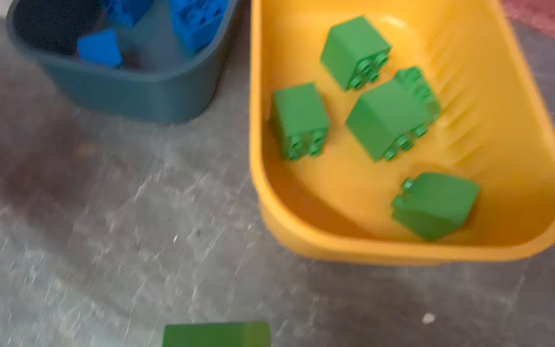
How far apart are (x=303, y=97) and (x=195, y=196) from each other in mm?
104

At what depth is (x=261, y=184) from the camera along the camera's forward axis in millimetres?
168

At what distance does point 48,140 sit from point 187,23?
0.513 feet

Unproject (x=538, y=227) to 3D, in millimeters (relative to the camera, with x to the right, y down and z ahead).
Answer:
(125, 27, 186)

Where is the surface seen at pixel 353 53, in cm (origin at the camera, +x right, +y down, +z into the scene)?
(5.4, -8.4, 26.5)

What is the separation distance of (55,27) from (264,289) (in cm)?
26.7

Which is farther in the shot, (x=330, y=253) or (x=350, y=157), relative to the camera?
(x=350, y=157)

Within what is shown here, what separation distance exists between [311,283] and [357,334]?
39 mm

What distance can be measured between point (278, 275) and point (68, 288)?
14.4cm

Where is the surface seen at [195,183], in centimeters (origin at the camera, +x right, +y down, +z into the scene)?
(-6.4, 0.8, 23.4)

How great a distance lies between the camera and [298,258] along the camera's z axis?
22.0cm

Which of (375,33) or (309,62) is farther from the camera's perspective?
(309,62)

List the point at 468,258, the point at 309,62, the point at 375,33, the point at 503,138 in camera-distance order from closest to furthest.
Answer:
1. the point at 468,258
2. the point at 503,138
3. the point at 375,33
4. the point at 309,62

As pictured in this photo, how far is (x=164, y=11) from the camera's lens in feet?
1.026

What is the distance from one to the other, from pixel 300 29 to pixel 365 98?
0.359ft

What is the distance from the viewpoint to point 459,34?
28.0 cm

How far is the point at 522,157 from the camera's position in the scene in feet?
0.711

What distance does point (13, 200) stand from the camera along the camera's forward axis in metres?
0.205

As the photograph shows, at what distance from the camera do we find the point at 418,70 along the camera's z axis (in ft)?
0.866

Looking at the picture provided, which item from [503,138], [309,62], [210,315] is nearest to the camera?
[210,315]

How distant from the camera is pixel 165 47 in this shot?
0.290 metres

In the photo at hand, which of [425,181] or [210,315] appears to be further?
[425,181]

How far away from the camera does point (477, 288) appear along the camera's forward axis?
0.758 ft
